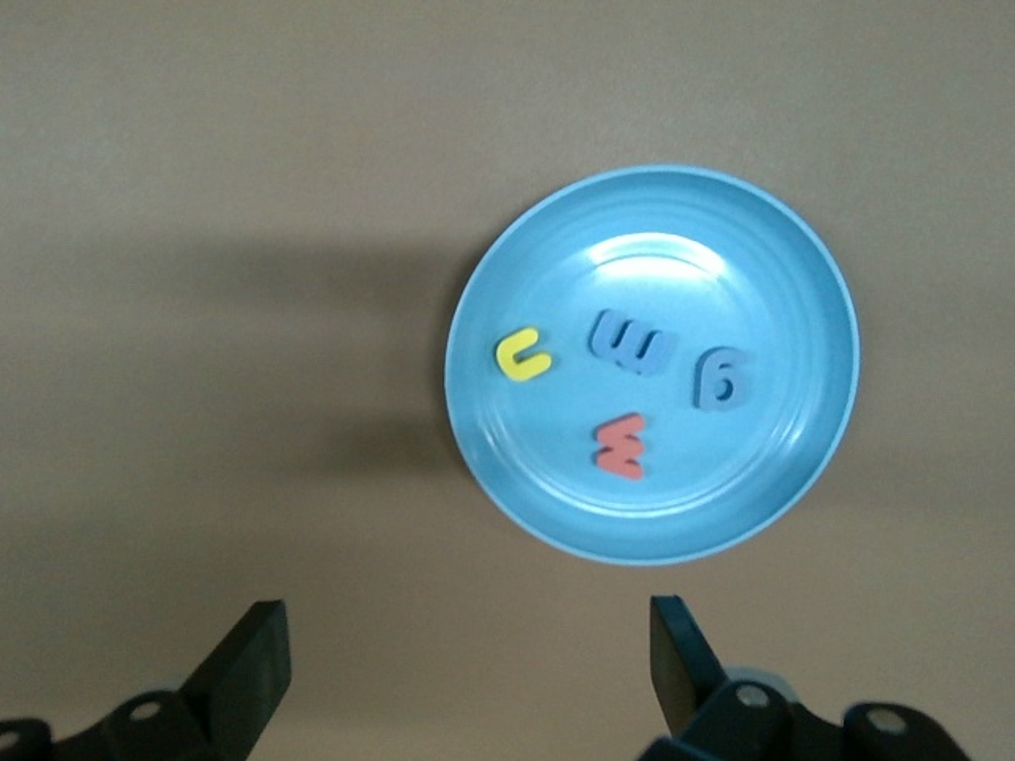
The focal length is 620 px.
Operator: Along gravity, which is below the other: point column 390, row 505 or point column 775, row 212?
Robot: Point column 390, row 505
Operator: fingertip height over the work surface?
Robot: 166 millimeters
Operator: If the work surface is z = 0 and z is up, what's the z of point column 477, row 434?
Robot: 17 millimeters
